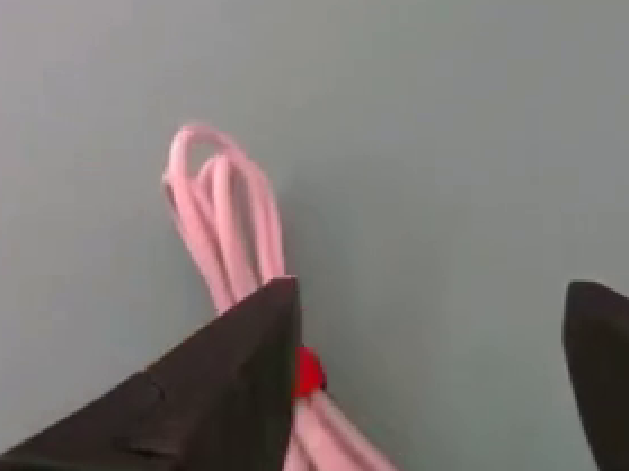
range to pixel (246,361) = 7.9 centimetres
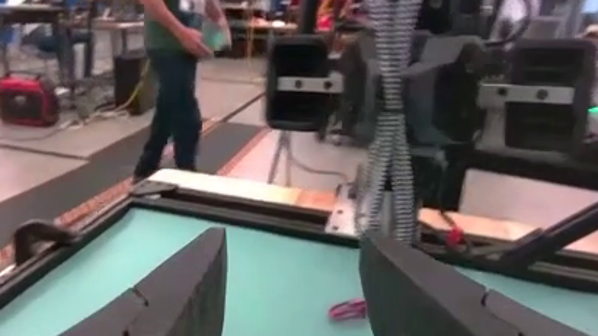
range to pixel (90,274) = 50.6 centimetres
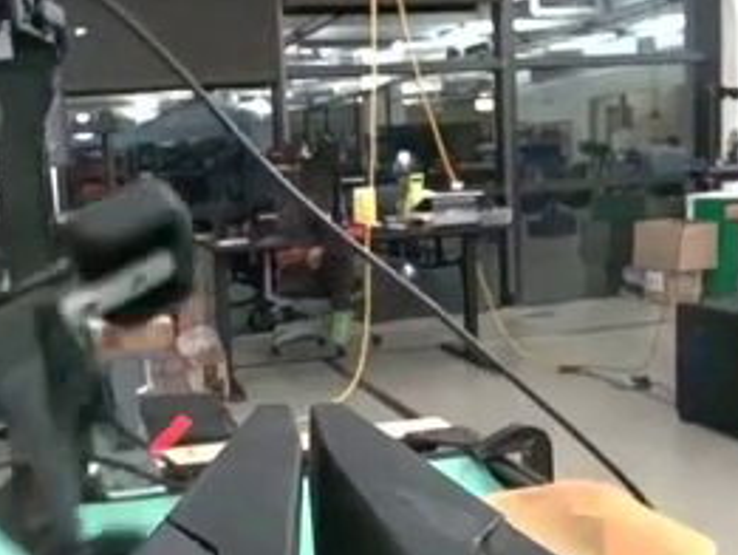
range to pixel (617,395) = 417.7 centimetres
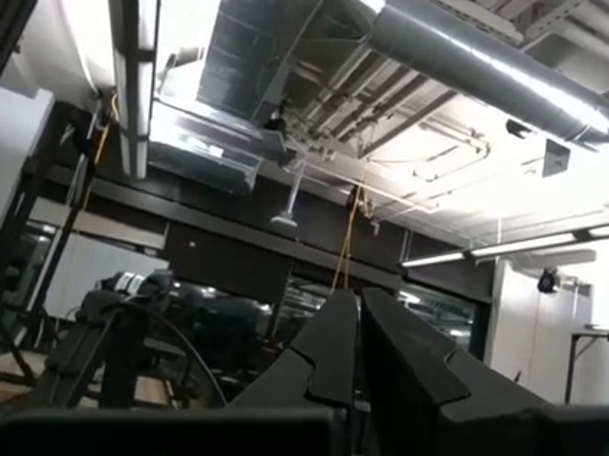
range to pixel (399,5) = 183.3 centimetres
